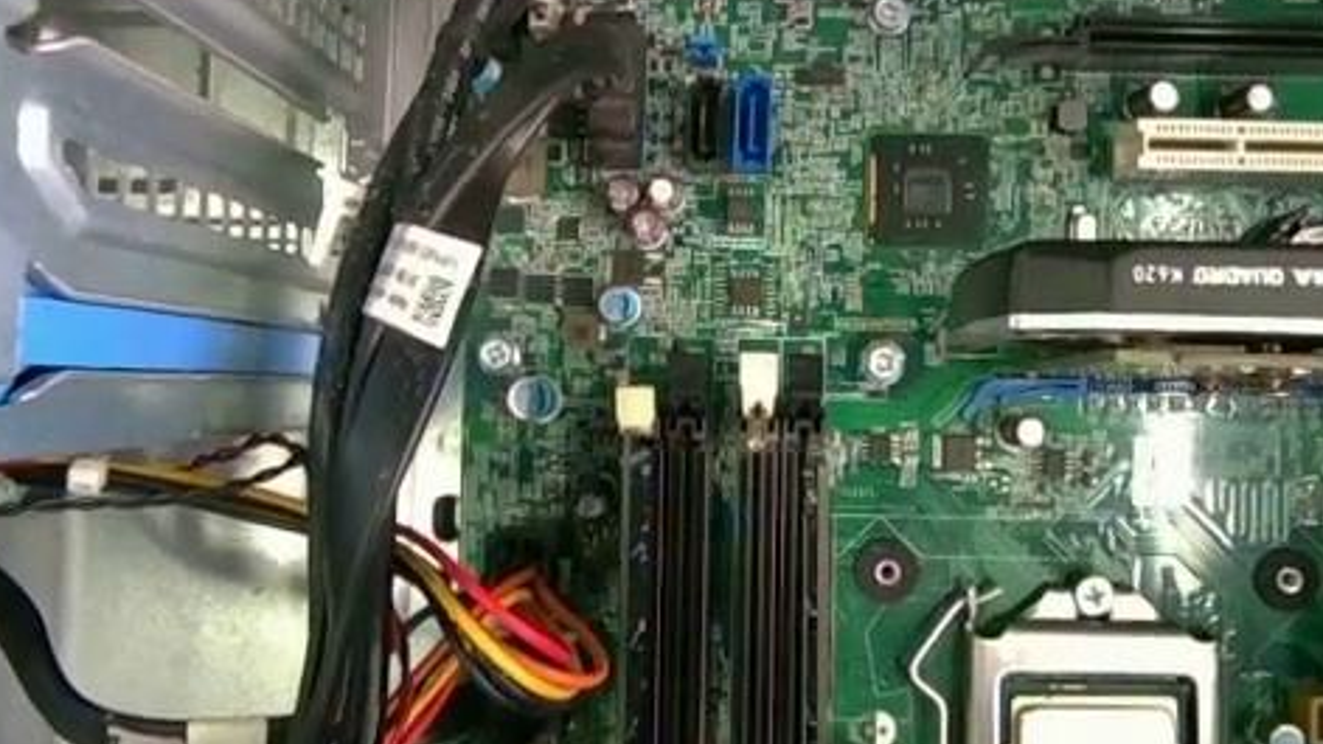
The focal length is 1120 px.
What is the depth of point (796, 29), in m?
0.211
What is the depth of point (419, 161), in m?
0.150
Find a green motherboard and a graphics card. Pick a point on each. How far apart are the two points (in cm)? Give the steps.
Green motherboard: pixel (953, 181), depth ≈ 20.9 cm
Graphics card: pixel (1290, 304), depth ≈ 13.8 cm
Gap across the image ≈ 3.7 cm
Depth gap = 20.9 - 13.8 = 7.1 cm
Total distance = √(gap across the image² + depth gap²) = √(3.7² + 7.1²) = 8.0 cm
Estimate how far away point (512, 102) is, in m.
0.149
